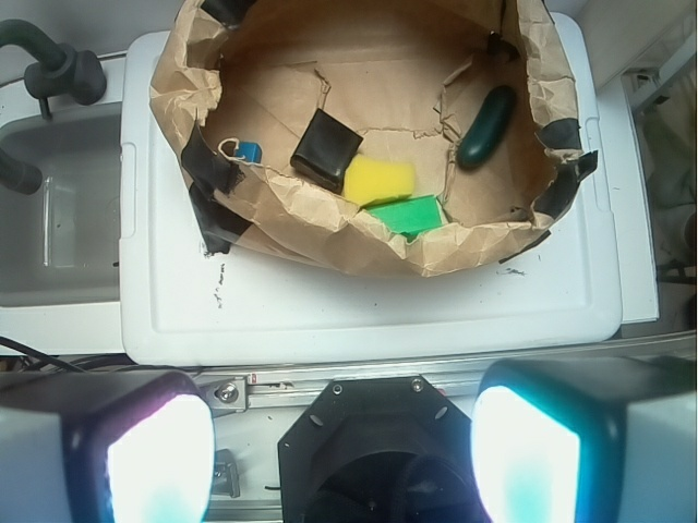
(1) I want to know how far the spot @ [325, 148] is from the camera.
Solution: 26.5 centimetres
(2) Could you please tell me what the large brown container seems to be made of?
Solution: It seems to be made of crumpled brown paper.
(3) Work out how far the green block @ [413, 214] is from the camera's viewpoint.
Solution: 27.1 centimetres
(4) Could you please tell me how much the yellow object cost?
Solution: I'm sorry, but I can't tell its price from the photo.
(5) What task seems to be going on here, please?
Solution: Picking up or sorting small objects
(6) how far between the spot @ [325, 148] and the crumpled brown paper bowl @ [328, 223]
Solution: 11.0 centimetres
